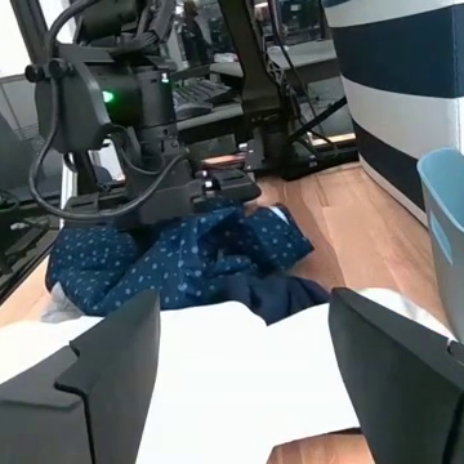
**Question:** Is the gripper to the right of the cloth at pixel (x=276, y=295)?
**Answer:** no

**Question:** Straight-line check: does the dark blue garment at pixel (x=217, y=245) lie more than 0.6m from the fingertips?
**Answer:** no

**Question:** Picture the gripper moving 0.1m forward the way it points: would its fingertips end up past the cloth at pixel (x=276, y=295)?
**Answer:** no

